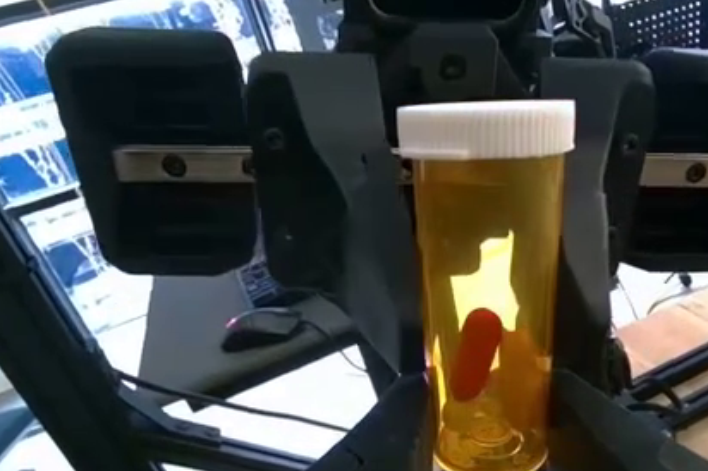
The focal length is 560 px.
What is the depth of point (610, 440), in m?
0.07
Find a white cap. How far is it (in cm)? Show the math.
Position in the image: (512, 128)
Endpoints: (397, 133), (572, 127)
Span in the image = √((572 − 397)² + (133 − 127)²) = 175 px
Physical span ≈ 2.6 cm
Distance from the camera = focal length × physical span / span in the image = 560 × 2.6 / 175 = 8.3 cm
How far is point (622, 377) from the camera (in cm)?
55.8
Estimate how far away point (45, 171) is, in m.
2.88
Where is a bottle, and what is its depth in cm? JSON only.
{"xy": [485, 148], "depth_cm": 7.9}
